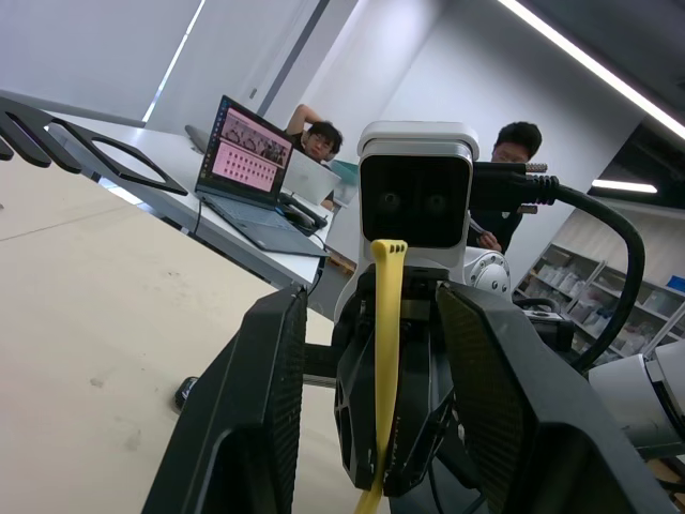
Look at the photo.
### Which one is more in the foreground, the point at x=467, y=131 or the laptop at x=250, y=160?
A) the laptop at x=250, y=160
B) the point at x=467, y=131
B

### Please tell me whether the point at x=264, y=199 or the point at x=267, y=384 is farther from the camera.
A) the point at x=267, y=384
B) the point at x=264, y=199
B

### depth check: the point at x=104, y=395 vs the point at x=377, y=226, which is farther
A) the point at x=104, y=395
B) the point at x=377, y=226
A

